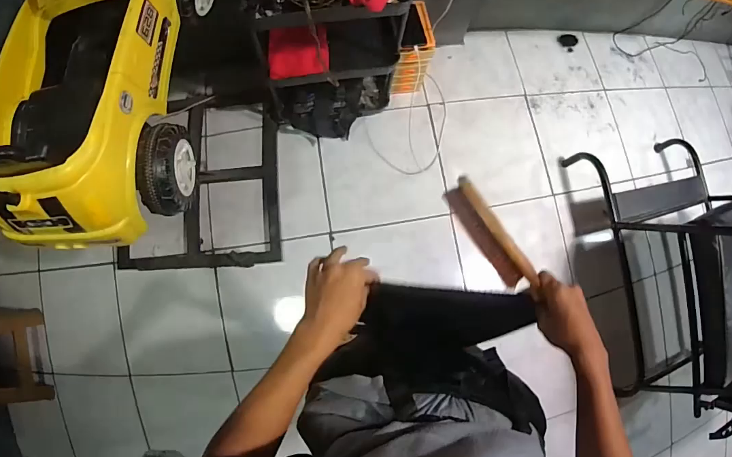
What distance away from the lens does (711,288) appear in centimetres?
77.5

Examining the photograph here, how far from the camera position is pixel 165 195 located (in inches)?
24.02

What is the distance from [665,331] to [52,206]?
1.900 meters

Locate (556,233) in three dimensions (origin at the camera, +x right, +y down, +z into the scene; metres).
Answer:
(0.660, 0.029, 1.355)

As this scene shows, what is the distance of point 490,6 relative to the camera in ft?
4.329

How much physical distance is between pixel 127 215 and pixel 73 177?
11.0 centimetres

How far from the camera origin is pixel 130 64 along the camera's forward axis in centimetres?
53.1

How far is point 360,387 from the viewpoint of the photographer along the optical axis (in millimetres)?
433

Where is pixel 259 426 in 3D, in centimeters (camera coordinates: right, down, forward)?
(-11.3, 20.7, 39.1)

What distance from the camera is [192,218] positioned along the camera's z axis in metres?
1.313

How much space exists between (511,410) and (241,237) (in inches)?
40.95

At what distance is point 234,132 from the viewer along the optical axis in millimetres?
1382

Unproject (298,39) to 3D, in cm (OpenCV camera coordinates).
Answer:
(-20.7, -54.3, 111.6)

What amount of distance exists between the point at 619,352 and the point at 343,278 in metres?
1.159

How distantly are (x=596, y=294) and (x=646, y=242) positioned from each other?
0.374 meters

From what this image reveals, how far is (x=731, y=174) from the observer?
1.386 meters

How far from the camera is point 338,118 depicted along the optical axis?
4.318 ft

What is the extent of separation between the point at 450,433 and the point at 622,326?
44.35 inches
